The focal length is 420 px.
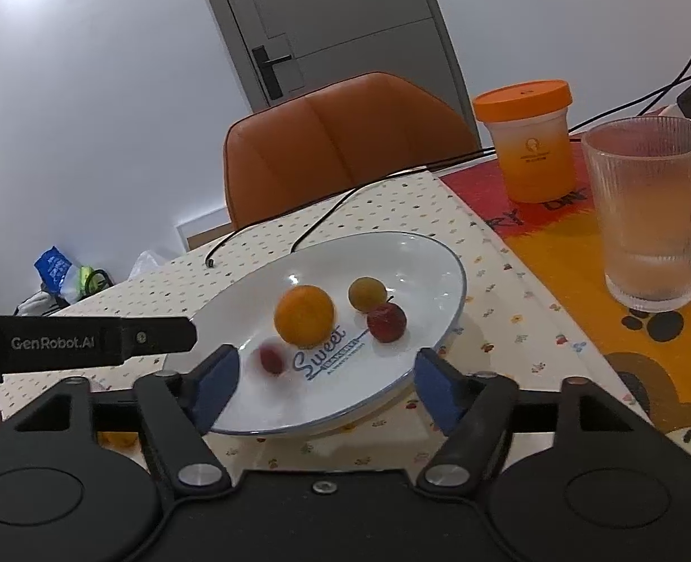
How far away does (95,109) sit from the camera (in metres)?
1.52

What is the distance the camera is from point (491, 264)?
30.0 centimetres

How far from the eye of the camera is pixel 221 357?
11.9cm

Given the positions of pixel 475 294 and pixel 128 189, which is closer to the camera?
pixel 475 294

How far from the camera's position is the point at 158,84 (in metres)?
1.51

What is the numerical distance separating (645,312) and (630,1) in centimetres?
70.5

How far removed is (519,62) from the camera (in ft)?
3.54

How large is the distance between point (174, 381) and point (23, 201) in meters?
2.26

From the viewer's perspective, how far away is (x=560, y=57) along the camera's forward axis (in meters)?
0.86

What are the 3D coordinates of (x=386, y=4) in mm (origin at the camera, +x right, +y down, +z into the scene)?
(178, -1105, 1434)

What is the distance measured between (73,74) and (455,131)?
170.5 cm

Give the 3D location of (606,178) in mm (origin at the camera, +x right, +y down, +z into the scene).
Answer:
(137, -51, 185)

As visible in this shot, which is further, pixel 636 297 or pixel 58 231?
pixel 58 231

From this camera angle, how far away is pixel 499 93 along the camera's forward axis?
1.227 ft

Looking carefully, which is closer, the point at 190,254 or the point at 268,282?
the point at 268,282

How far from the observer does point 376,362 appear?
0.25 metres

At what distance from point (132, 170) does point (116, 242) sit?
37.2 centimetres
